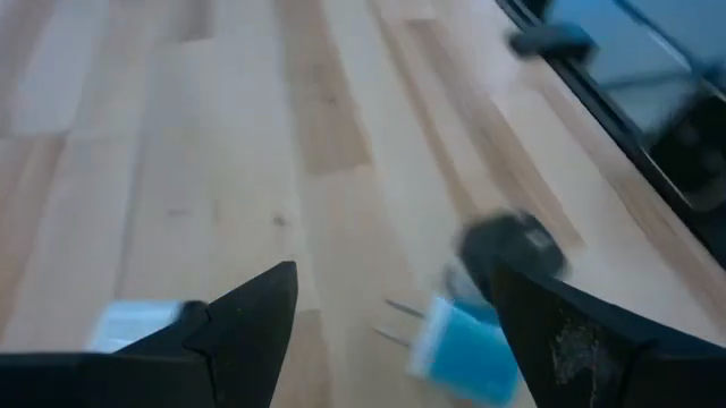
Measured from the camera, the surface at (218,117) is 22.8 cm away.
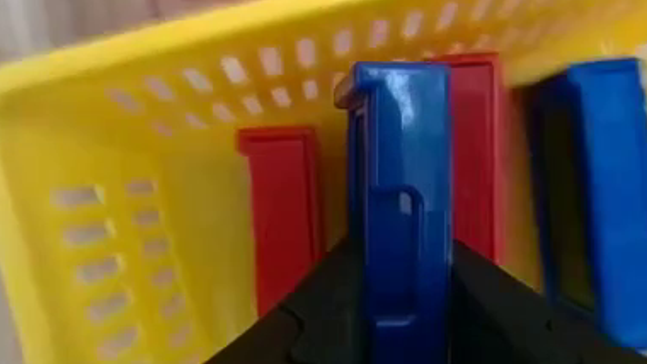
Measured from the camera, the surface at (53,159) is 9.7 cm away.
